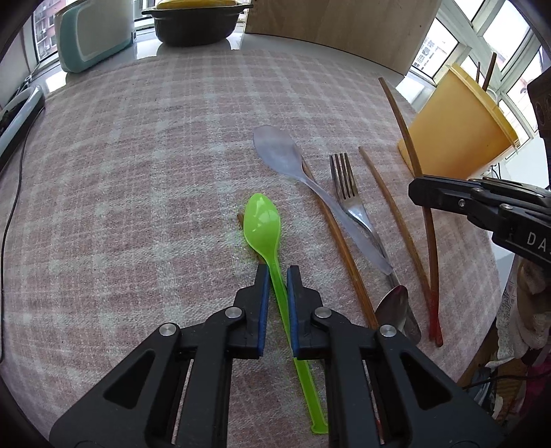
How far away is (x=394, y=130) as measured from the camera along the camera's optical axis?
0.253 m

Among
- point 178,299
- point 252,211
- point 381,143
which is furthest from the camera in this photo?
point 381,143

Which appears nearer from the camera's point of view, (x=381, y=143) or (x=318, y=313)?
(x=318, y=313)

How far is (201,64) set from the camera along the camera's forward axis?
218 millimetres

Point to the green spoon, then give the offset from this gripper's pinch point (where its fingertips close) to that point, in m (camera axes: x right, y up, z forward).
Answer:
[263, 222], offset (-0.007, 0.032, 0.000)

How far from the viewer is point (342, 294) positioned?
136 mm

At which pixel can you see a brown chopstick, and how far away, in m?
(339,241), 0.149 m

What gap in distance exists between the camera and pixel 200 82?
0.198 m

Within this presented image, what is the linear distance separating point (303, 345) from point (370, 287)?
0.321 feet

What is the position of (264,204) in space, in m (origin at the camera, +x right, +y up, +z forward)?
(-0.007, 0.009, 0.137)

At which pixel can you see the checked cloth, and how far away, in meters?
(138, 172), 0.136 meters

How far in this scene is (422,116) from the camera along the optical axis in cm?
18.3

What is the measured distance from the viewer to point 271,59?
261 millimetres

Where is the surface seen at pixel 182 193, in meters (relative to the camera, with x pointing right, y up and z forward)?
(-0.066, 0.018, 0.138)

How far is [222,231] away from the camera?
0.444 feet

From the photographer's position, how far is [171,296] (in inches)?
4.32

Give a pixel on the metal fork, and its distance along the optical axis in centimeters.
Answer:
[346, 188], 17.4 centimeters

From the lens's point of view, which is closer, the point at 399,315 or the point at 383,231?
the point at 399,315

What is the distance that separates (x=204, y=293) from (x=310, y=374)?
83 mm

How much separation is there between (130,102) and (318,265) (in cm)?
24.5

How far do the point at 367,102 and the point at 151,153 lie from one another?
0.981ft

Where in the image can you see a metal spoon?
(396, 307)

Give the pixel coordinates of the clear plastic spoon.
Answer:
(279, 155)
